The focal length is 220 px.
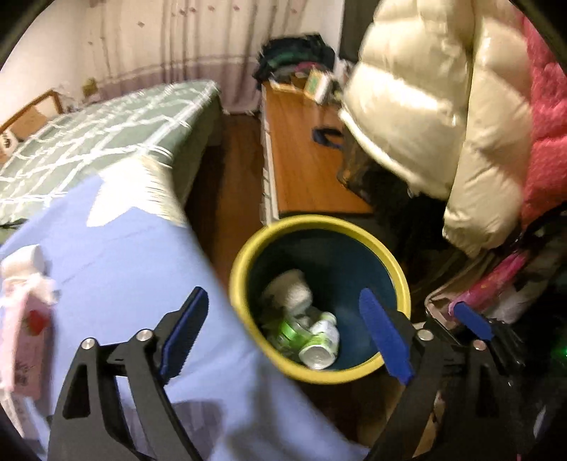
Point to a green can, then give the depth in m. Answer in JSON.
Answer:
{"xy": [292, 335], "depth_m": 0.327}

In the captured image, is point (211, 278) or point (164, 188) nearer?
point (211, 278)

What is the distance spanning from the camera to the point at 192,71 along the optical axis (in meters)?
1.893

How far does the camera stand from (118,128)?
32.30 inches

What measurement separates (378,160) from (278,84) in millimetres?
1573

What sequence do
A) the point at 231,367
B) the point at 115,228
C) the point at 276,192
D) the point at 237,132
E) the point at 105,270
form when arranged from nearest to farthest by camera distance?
the point at 231,367
the point at 105,270
the point at 115,228
the point at 276,192
the point at 237,132

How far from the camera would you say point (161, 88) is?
1.361m

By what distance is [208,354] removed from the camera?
148mm

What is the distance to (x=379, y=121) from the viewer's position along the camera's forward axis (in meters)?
0.245

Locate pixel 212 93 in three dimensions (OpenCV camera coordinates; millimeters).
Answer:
(-525, -1065, 1353)

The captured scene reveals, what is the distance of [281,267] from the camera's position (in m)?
0.354

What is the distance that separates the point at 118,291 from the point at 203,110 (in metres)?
1.331

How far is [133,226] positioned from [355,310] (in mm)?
366

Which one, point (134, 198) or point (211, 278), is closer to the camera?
point (211, 278)

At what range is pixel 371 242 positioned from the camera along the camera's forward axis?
0.310 m

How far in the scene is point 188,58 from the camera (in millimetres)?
1760

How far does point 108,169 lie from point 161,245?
0.189 meters

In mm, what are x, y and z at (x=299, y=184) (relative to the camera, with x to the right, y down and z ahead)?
(50, -134, 586)
